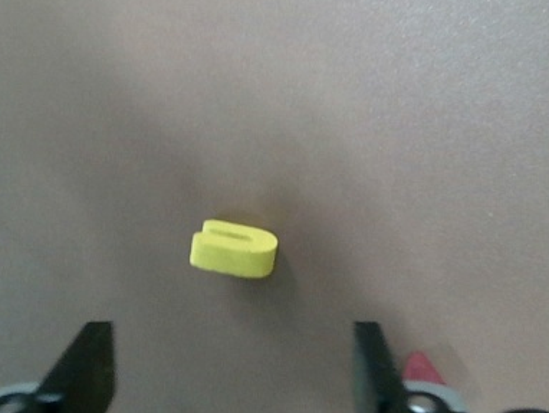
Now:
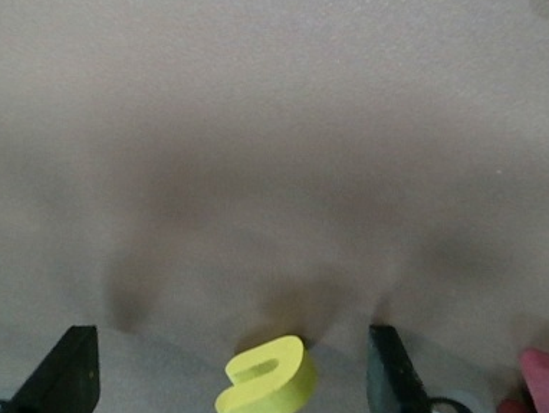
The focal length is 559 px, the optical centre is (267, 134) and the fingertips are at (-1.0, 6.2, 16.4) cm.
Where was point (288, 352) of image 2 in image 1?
[263, 239]
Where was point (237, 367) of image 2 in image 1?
[215, 226]
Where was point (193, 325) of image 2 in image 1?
[203, 176]
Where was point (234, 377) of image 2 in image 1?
[209, 230]
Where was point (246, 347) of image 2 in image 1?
[227, 219]
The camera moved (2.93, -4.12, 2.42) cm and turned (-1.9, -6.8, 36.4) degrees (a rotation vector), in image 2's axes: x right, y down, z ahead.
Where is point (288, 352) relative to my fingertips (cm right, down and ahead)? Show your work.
In image 1: (263, 239)
Lens distortion: small
Corrected for the turn = (263, 239) rotated by (1.9, 6.8, -36.4) degrees = (383, 184)
Disparity in y = 184 - 352 = -168 px
Pixels from centre = 184 - 134 = 50 px
Depth = (focal length * move down - pixels from centre * move ahead) / disparity = (559 * (-4.12) - 50 * 2.42) / (-168) = (-2303.08 - 121) / (-168) = -2424.08 / (-168) = 14.4 cm
Right of the camera = (x - centre x) * depth / focal length = (288 - 267) * 14.4 / 559 = 0.5 cm
Down from the camera = (y - centre y) * depth / focal length = (352 - 134) * 14.4 / 559 = 5.6 cm
From the fingertips = (right, down, depth) - fingertips = (0.5, 5.6, 14.4) - (-1.0, 6.2, 16.4) = (1.5, -0.6, -2.0) cm
Between the fingers? yes
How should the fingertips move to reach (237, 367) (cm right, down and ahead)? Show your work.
In image 1: (215, 226)
Lens distortion: small
Corrected for the turn = (215, 226) rotated by (1.9, 6.8, -36.4) degrees = (336, 201)
Disparity in y = 201 - 367 = -166 px
Pixels from centre = 201 - 134 = 67 px
Depth = (focal length * move down - pixels from centre * move ahead) / disparity = (559 * (-4.12) - 67 * 2.42) / (-166) = (-2303.08 - 162.14) / (-166) = -2465.22 / (-166) = 14.9 cm
Right of the camera = (x - centre x) * depth / focal length = (237 - 267) * 14.9 / 559 = -0.8 cm
Down from the camera = (y - centre y) * depth / focal length = (367 - 134) * 14.9 / 559 = 6.2 cm
From the fingertips = (right, down, depth) - fingertips = (-0.8, 6.2, 14.9) - (-1.0, 6.2, 16.4) = (0.2, 0.0, -1.5) cm
Between the fingers? yes
